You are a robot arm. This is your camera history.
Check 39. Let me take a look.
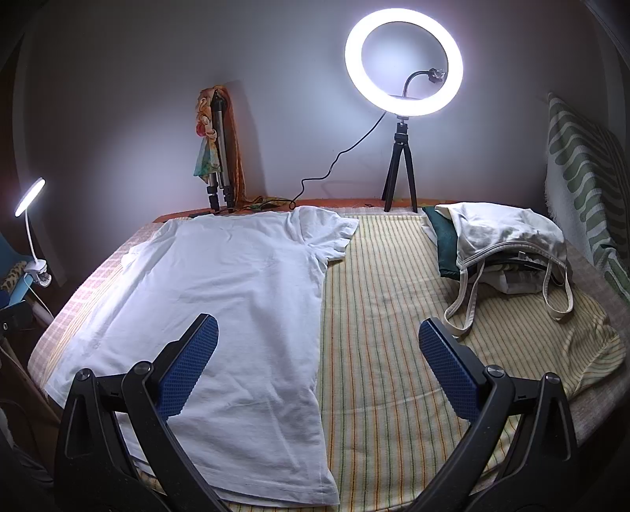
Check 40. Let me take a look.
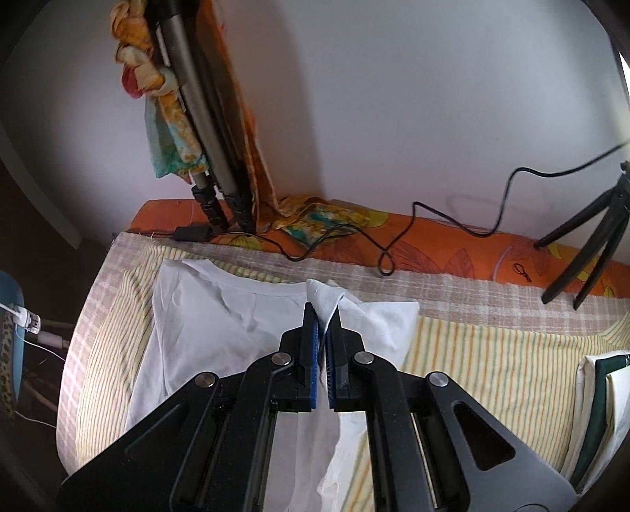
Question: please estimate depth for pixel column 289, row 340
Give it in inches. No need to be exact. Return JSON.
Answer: {"value_in": 4}

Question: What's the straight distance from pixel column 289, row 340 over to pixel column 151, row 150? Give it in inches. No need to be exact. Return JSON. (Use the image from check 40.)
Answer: {"value_in": 9}

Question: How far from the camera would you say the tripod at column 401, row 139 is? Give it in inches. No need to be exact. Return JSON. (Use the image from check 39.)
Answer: {"value_in": 19}

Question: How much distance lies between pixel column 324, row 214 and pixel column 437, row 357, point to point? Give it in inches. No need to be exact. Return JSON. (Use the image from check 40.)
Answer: {"value_in": 8}

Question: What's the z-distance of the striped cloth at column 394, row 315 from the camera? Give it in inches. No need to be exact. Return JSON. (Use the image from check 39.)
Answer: {"value_in": 11}

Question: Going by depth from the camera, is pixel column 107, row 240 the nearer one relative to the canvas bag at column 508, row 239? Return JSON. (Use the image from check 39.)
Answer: {"value": false}

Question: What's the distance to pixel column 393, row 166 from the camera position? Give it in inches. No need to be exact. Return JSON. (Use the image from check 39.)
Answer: {"value_in": 20}

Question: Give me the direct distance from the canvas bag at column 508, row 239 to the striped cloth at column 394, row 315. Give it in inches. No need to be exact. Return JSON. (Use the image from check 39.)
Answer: {"value_in": 8}

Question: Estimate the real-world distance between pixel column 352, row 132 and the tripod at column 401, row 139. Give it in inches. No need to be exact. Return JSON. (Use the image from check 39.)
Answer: {"value_in": 5}

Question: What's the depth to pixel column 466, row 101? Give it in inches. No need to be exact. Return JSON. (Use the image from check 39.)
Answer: {"value_in": 18}

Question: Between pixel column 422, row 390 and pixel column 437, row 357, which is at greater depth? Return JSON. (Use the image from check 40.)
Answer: {"value": "pixel column 437, row 357"}

